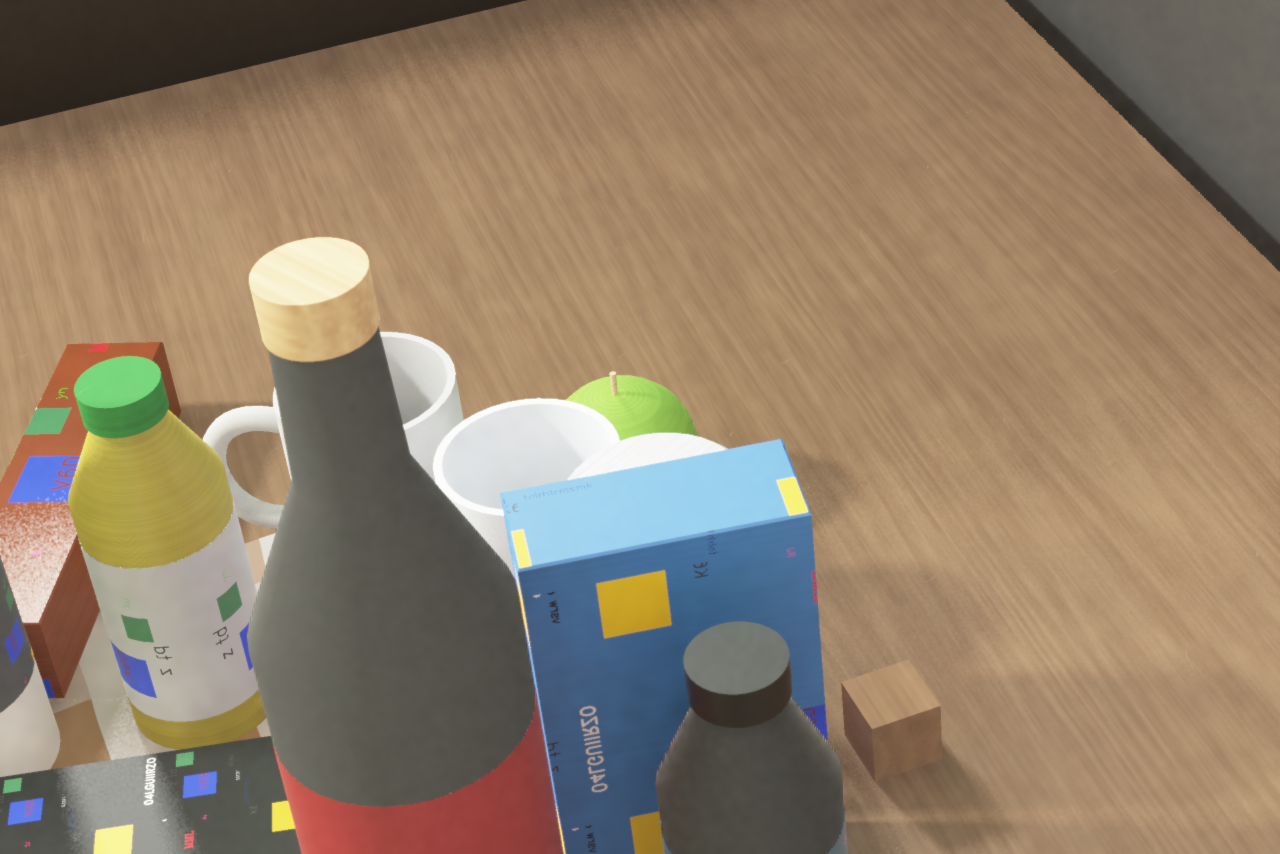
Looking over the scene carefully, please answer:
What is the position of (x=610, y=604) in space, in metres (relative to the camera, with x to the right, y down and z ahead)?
(-0.009, 0.053, 0.726)

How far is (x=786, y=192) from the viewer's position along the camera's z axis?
3.867 feet

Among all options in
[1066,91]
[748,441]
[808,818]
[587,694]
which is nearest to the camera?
[808,818]

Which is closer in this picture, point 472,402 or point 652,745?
point 652,745

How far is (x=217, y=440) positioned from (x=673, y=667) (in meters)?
0.28

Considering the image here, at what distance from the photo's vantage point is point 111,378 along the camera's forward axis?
2.769 feet

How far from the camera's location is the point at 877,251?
1.13 meters

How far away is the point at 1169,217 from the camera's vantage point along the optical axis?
1129 mm

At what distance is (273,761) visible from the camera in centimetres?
85.8

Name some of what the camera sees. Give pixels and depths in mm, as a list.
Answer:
- cube [892, 720]: 851 mm

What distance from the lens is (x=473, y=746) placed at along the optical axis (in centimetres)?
66.6

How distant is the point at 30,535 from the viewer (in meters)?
0.96

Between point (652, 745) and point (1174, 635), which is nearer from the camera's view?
point (652, 745)

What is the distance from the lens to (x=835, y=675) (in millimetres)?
910

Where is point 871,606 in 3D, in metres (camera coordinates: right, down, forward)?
(0.089, 0.069, 0.938)

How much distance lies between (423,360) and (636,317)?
16.9 cm

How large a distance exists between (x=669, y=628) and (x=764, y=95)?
570mm

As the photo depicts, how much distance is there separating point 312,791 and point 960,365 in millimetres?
460
